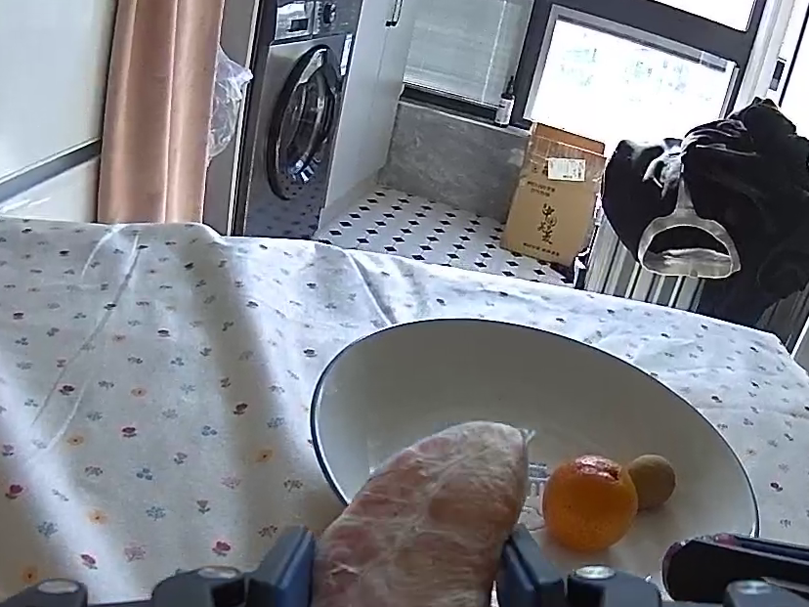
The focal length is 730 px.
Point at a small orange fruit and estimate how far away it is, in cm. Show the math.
Location: (587, 499)
Opposite edges: (566, 547), (610, 461)
Apparent size = √((610 − 566)² + (547 − 461)²) = 97 px
Real size ≈ 4.1 cm
Distance from the camera = focal length × real size ÷ apparent size = 730 × 4.1 ÷ 97 = 30.9 cm
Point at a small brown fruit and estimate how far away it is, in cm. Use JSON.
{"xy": [652, 473], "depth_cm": 32.8}
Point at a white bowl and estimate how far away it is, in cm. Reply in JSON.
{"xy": [403, 384], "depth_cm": 35.5}
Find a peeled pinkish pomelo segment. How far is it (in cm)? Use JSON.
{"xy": [407, 561], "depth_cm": 12.8}
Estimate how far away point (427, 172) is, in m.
2.854
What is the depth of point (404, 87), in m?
2.786
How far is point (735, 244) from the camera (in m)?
1.156
